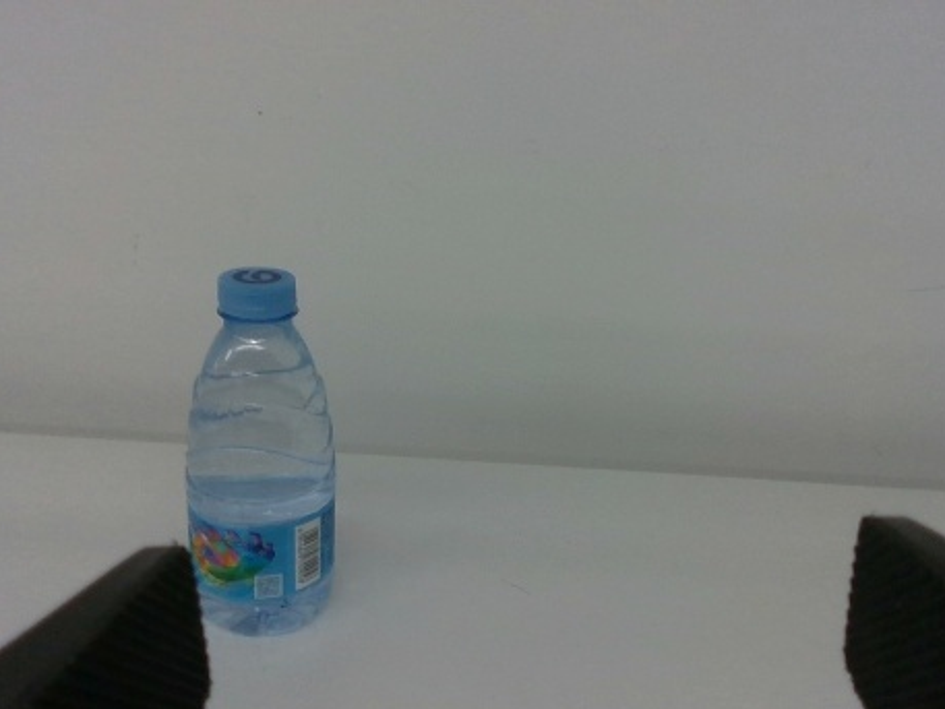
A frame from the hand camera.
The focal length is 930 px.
1. Approach-axis distance from fingertips to the bottle near (261, 430), please. I need it in inches. Digits only.
11.1
2. How far across, left or right, is the bottle near (261, 430) from the jaws in inches? Digits only. Positive means right.
-4.3
